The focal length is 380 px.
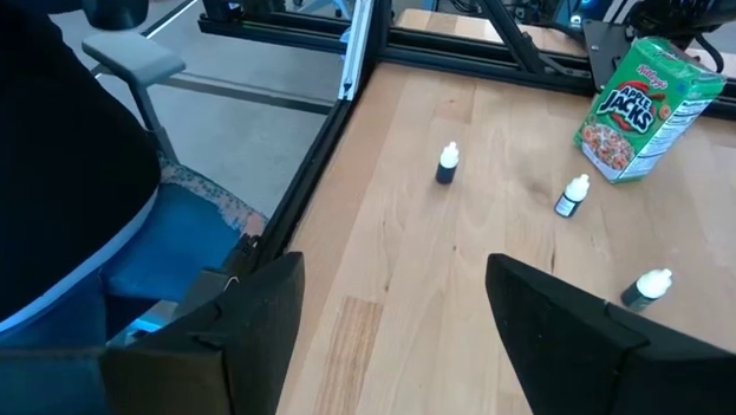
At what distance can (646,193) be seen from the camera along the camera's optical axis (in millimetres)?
405

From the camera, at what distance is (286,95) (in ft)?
6.273

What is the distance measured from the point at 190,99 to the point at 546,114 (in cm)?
180.9

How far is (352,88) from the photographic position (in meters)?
0.491

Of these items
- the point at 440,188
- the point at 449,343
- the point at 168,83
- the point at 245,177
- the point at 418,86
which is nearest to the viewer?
the point at 449,343

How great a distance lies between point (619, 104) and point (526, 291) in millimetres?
392

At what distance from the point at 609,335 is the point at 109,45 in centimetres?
92.4

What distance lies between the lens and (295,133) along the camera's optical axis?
5.645ft

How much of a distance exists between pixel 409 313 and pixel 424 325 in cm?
1.5

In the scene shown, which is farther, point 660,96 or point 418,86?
point 418,86

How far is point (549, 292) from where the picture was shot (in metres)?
0.080

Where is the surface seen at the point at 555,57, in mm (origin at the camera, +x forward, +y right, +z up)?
(540, 265, 212)

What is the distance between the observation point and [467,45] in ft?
1.832

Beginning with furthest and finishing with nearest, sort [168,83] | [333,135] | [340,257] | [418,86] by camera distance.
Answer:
[168,83] > [418,86] > [333,135] > [340,257]

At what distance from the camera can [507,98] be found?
508 millimetres

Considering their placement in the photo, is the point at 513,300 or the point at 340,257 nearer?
the point at 513,300

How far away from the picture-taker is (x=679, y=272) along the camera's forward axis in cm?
34.3

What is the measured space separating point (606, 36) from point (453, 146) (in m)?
0.386

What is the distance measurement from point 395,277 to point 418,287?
0.022 metres

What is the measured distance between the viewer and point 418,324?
306 mm

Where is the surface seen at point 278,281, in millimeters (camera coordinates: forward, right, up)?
(84, -20, -16)

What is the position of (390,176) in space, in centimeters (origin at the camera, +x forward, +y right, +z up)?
(41.0, 2.4, 3.3)

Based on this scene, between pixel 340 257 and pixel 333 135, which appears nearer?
pixel 340 257
